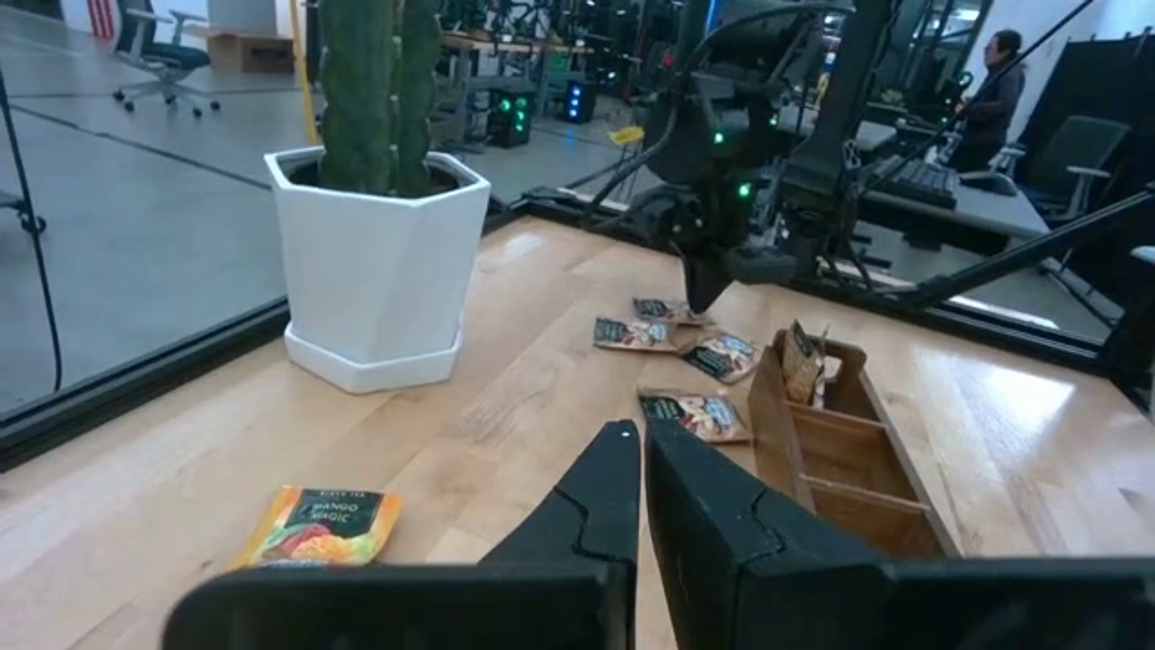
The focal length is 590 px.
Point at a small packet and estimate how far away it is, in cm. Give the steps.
Pixel: (704, 414)
Opposite edges: (644, 409), (740, 423)
Apparent span = √((740 - 644)² + (423 - 409)²) = 97 px
Real span ≈ 7.1 cm
Distance = focal length · real span / apparent span = 590 · 7.1 / 97 = 43.2 cm
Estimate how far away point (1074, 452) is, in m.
0.491
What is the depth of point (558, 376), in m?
0.459
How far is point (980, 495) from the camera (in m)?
0.414
